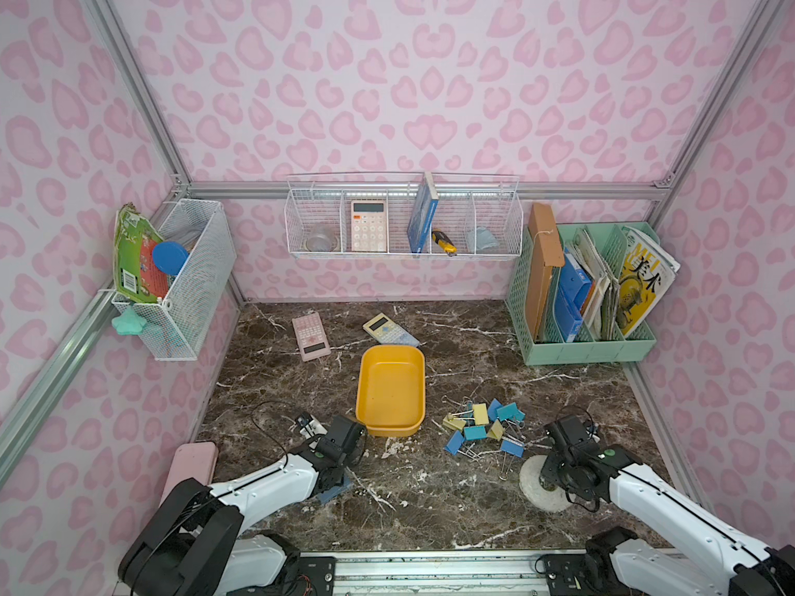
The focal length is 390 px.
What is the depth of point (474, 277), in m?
1.217
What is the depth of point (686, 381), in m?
0.955
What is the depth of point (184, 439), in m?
0.989
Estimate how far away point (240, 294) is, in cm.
123.4
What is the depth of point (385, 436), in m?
0.937
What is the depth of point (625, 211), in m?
1.047
